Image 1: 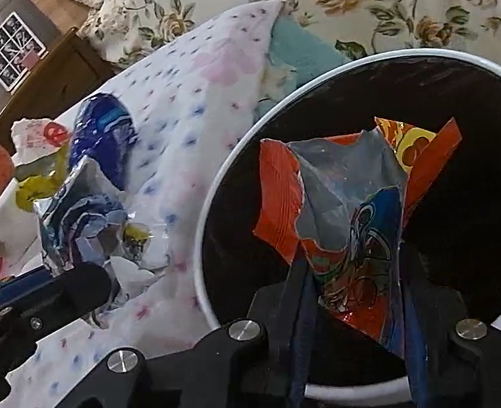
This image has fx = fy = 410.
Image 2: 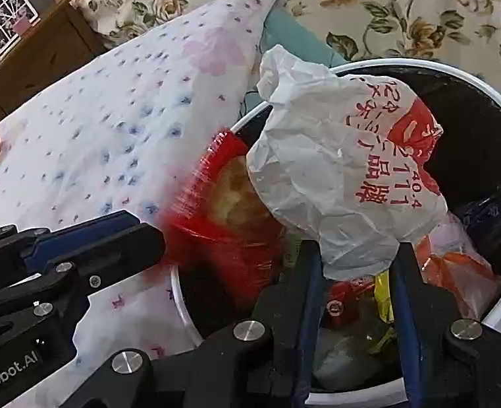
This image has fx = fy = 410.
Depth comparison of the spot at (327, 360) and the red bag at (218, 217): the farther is the spot at (327, 360).
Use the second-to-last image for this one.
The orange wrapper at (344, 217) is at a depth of 99 millimeters.
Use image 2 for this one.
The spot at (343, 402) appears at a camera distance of 139 millimeters.
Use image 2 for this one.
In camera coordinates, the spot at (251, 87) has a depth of 333 millimeters.
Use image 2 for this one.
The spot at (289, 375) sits 72 millimeters from the camera.
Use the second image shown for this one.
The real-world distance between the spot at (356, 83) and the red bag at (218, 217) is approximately 118 millimeters.
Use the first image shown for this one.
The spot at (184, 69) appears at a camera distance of 343 millimeters.
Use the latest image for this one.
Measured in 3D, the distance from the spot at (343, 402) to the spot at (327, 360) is 100 millimeters.
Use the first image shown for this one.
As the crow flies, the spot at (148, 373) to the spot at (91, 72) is 1601 millimeters.
